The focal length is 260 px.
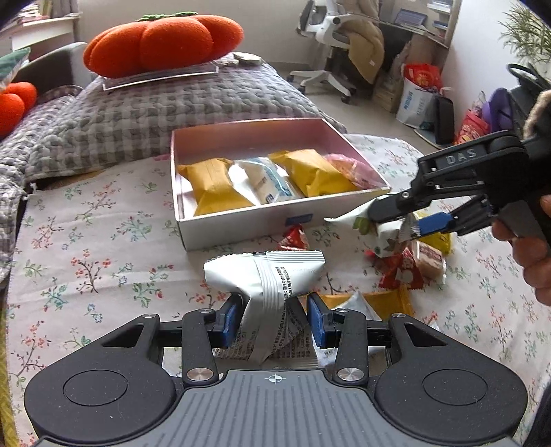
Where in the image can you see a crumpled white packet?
[362,224]

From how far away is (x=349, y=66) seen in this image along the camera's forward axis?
155.6 cm

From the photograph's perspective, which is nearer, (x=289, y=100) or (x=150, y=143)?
(x=150, y=143)

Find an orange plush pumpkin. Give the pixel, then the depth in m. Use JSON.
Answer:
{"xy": [162, 45], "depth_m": 0.322}

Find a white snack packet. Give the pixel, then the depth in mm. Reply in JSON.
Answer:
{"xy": [265, 275], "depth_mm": 132}

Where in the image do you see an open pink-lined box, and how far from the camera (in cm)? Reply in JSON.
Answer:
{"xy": [241, 222], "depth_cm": 24.9}

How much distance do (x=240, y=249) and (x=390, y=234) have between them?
0.493ft

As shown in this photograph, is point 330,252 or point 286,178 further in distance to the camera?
point 286,178

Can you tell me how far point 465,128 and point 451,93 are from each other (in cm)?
33.8

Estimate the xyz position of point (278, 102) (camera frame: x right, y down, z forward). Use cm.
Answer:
(0.4, -23.4, 40.2)

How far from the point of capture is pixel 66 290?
0.20 meters

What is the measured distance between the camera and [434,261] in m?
0.26

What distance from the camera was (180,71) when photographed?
0.40 metres

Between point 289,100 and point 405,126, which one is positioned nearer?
point 289,100

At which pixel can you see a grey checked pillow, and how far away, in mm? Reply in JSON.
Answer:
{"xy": [165, 110], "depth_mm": 340}

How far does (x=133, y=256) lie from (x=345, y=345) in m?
0.24

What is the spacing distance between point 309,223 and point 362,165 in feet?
0.32

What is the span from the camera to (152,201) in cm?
29.4

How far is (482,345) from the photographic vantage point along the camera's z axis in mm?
207

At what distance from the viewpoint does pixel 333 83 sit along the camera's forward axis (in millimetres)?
1598

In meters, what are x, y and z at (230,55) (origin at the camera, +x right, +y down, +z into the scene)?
(-0.120, -0.473, 0.538)

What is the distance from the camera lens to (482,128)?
102.6cm
